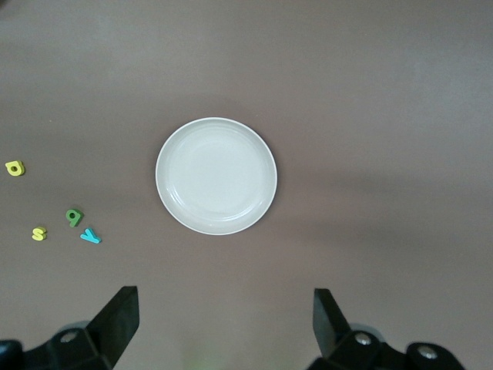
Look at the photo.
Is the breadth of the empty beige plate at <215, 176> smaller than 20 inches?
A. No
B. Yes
B
